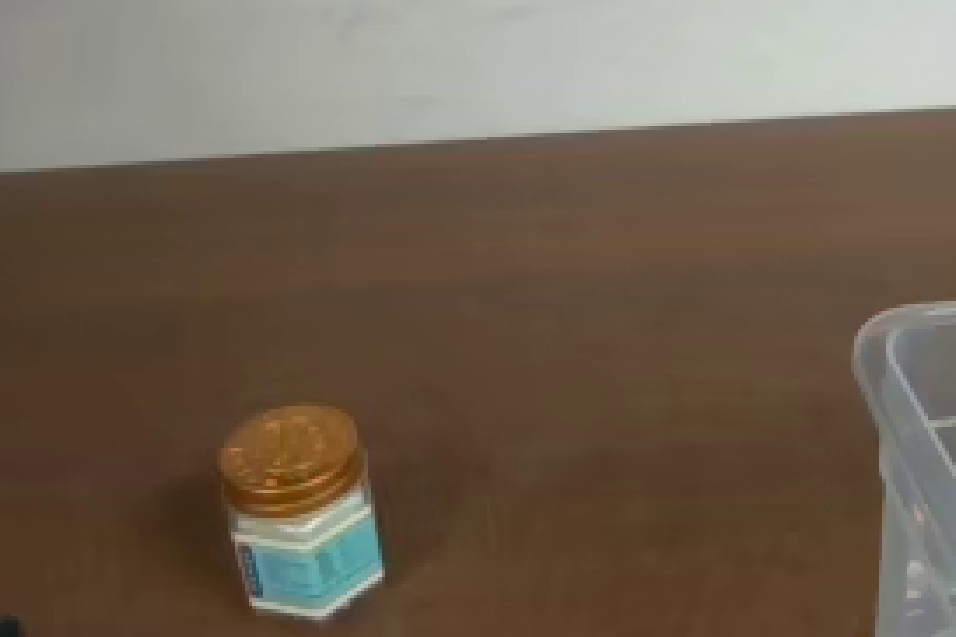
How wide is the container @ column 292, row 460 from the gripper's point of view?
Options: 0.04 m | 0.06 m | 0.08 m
0.04 m
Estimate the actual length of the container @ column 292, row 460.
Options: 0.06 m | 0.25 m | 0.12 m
0.06 m
